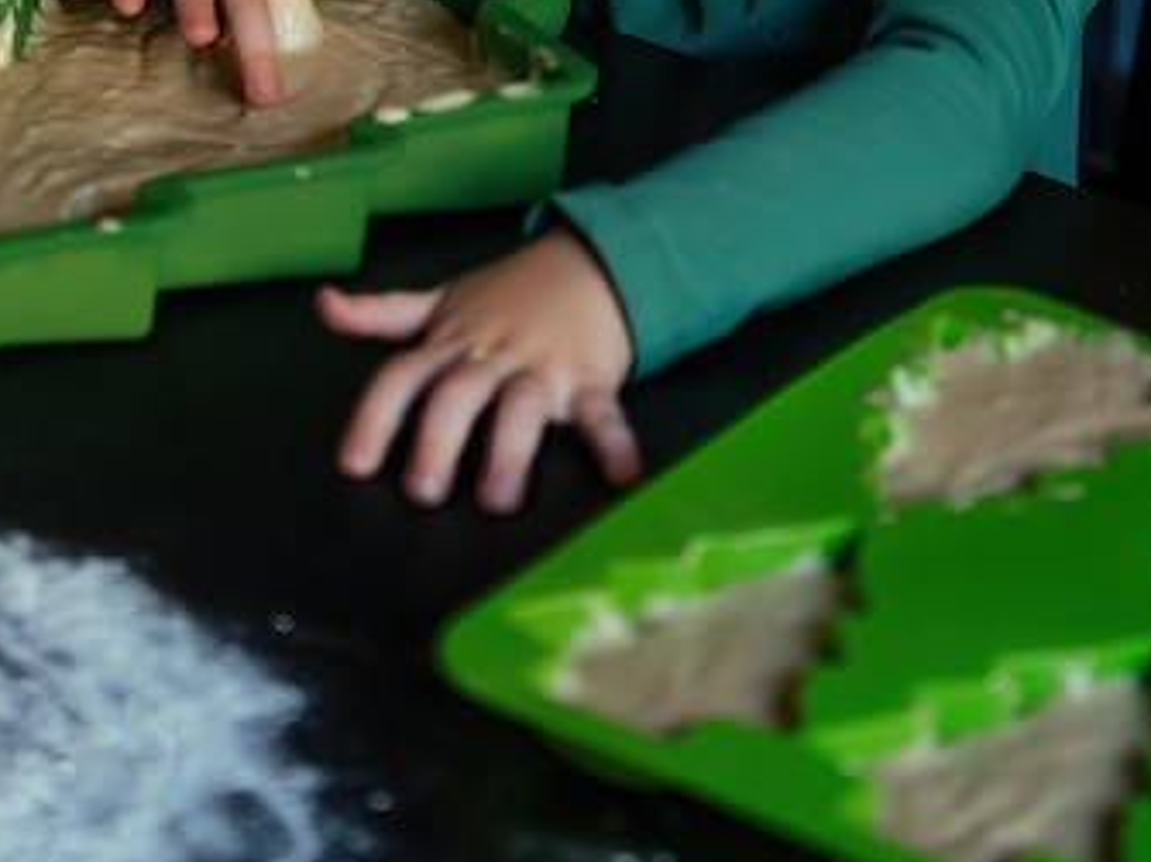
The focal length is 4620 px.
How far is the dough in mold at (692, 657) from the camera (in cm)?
90.4
